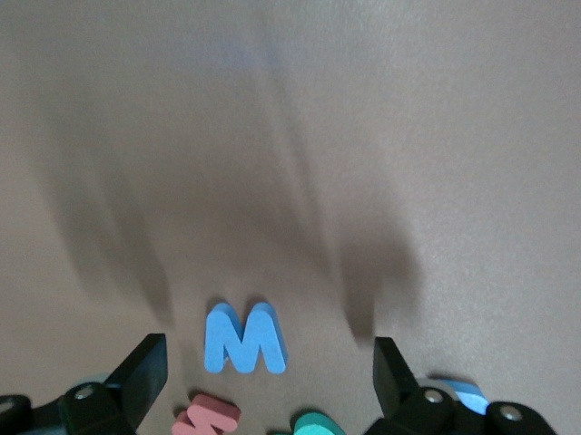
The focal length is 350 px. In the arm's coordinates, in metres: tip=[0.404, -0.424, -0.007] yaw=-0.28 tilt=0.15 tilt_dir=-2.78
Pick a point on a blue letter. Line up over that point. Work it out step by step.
Blue letter: pixel (227, 340)
Spot straight below the gripper: (271, 354)
Error right in the image: about -0.020 m
Error up in the image: about 0.009 m
Image right, in the arm's axes = (cos(yaw), sin(yaw)) = (cos(-0.28), sin(-0.28)) = (0.961, -0.276)
Image up, in the arm's axes = (-sin(yaw), cos(yaw)) = (0.276, 0.961)
Move = error right * image right + error up * image up = -0.020 * (0.961, -0.276) + 0.009 * (0.276, 0.961) = (-0.017, 0.014) m
Goal = tip + move = (0.404, -0.424) + (-0.017, 0.014) = (0.387, -0.410) m
Length of the move = sqrt((-0.017)^2 + 0.014^2) = 0.022 m
Already lined up (within 0.02 m)? 0.022 >= 0.02, so no
